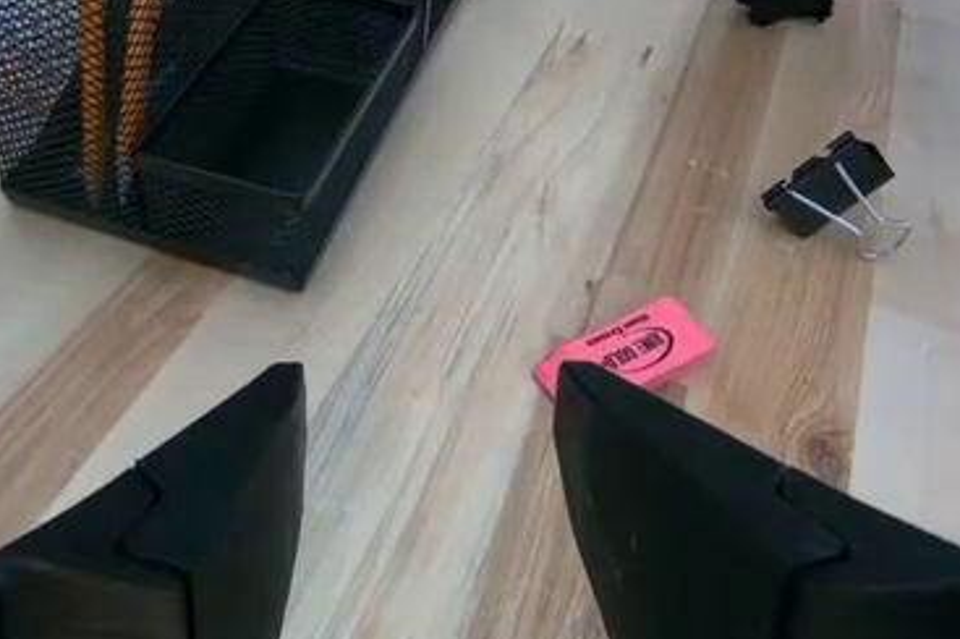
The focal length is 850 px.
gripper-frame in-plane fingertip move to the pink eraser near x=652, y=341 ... Right: 7.2 cm, down: 4.8 cm
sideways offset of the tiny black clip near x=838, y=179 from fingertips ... Right: 14.0 cm
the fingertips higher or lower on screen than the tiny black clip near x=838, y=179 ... Lower
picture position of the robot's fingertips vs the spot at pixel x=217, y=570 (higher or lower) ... Higher
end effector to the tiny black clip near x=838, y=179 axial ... 16.1 cm
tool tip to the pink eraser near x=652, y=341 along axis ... 11.9 cm
